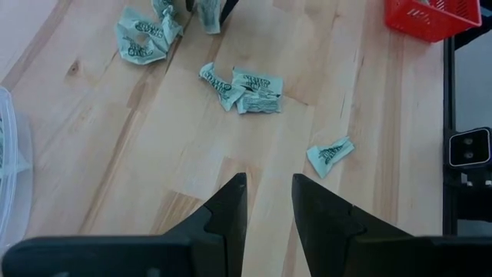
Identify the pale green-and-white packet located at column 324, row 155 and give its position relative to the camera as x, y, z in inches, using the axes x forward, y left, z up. 11.0, -3.4, -0.6
